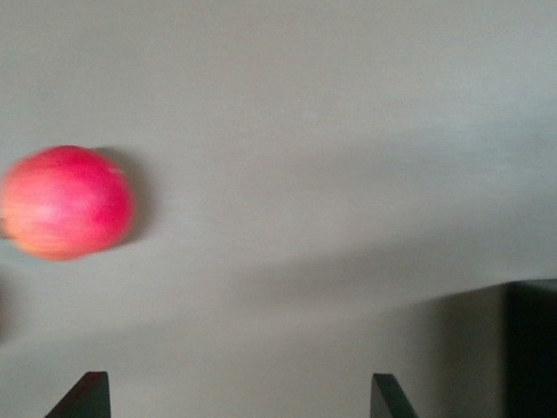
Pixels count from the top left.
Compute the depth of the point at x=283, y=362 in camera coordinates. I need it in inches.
approx. 13.1 in

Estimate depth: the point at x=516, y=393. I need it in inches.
approx. 12.8 in

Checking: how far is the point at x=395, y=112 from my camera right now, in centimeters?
approx. 33.2 cm

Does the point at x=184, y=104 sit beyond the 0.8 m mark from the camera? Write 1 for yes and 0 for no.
0

